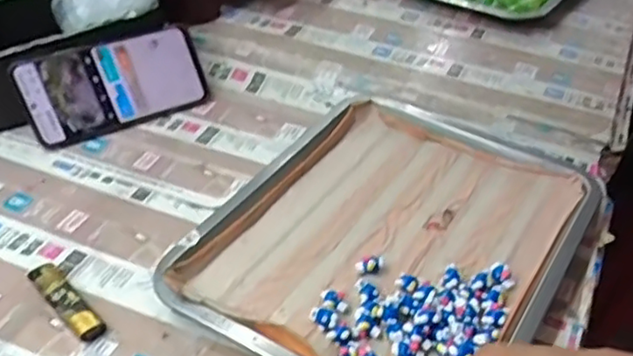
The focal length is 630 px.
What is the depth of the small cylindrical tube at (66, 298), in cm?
45.5
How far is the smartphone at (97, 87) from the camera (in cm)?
59.9
